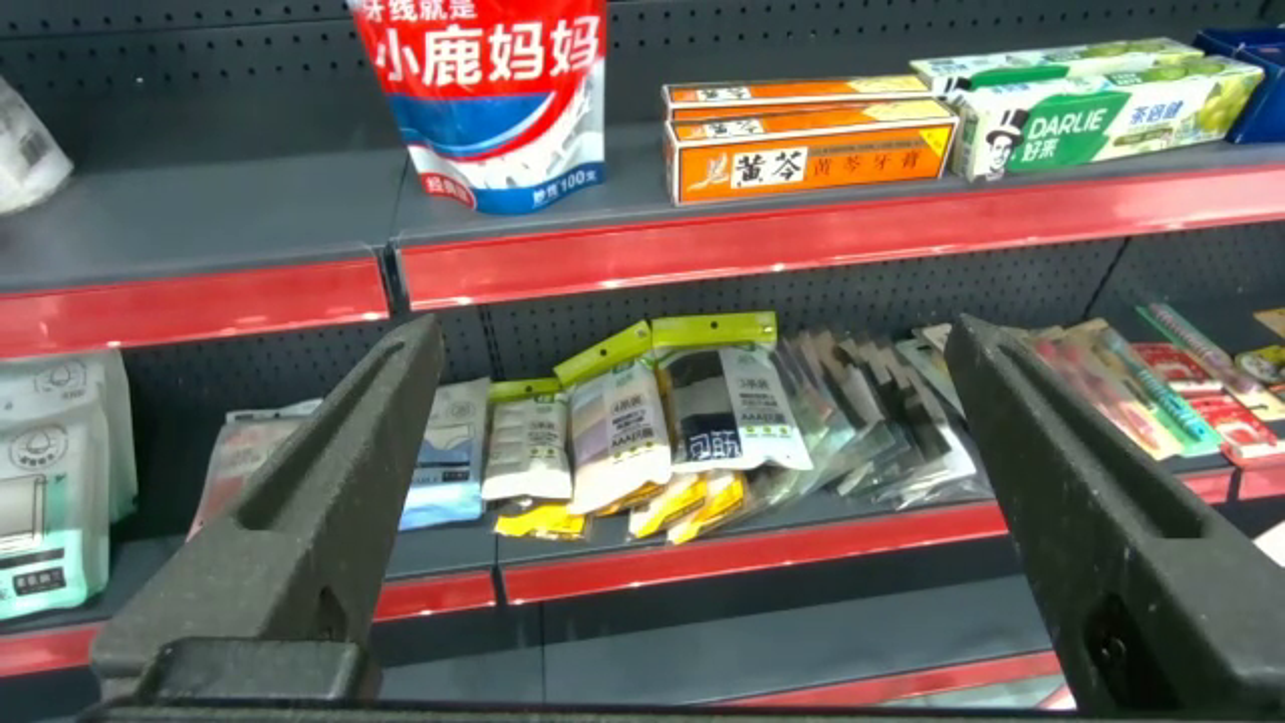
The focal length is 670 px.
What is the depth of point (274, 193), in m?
0.47
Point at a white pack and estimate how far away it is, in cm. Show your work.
Pixel: (529, 468)
Edges: (491, 440), (565, 438)
Apparent span = √((565 - 491)² + (440 - 438)²) = 74 px
Real span ≈ 8.5 cm
Depth = focal length × real span / apparent span = 670 × 8.5 / 74 = 77.0 cm
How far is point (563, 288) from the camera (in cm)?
42.8
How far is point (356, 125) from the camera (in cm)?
55.3
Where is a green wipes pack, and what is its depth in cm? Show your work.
Pixel: (55, 444)
Edges: (54, 414), (54, 607)
Apparent span = 607 - 414 = 193 px
Real span ≈ 19.7 cm
Depth = focal length × real span / apparent span = 670 × 19.7 / 193 = 68.4 cm
